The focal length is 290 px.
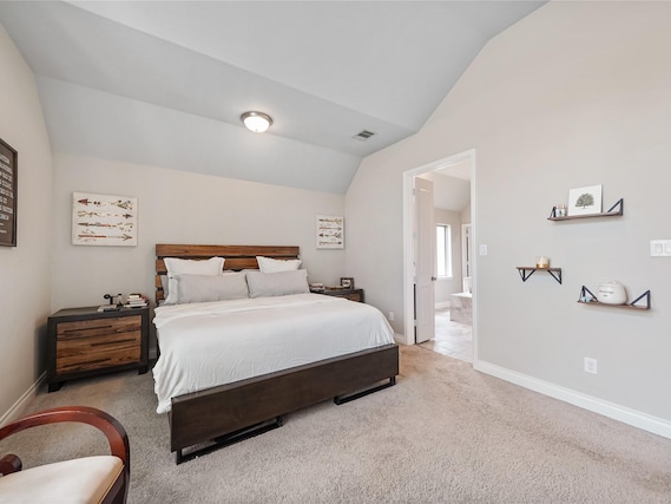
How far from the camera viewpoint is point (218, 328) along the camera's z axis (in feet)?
6.24

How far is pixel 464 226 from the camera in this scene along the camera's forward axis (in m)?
7.20

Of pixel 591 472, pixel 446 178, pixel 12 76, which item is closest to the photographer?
pixel 591 472

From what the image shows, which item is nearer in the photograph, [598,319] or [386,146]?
[598,319]

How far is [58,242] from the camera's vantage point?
2.87m

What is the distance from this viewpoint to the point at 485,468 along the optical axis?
1679 mm

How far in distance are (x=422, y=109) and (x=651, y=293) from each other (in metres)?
2.60

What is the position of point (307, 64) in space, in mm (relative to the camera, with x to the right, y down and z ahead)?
(-259, -1659, 2547)

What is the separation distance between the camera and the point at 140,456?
169 cm

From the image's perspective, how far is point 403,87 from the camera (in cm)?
307

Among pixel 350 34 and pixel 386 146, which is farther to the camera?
pixel 386 146

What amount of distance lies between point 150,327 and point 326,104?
126 inches

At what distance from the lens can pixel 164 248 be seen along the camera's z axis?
3373 mm

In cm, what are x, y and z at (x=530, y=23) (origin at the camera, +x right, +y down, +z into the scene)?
(171, -203, 264)

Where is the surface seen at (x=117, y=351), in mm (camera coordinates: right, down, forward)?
(-2075, 938, 2648)

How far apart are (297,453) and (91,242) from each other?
303 centimetres

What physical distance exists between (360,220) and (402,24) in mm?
2568

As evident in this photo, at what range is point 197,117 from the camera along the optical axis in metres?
3.14

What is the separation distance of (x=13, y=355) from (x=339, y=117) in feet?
11.6

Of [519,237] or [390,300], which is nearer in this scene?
[519,237]

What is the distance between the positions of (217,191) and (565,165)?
374 centimetres

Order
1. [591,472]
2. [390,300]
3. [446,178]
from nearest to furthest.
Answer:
1. [591,472]
2. [390,300]
3. [446,178]

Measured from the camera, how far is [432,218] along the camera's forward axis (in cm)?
423
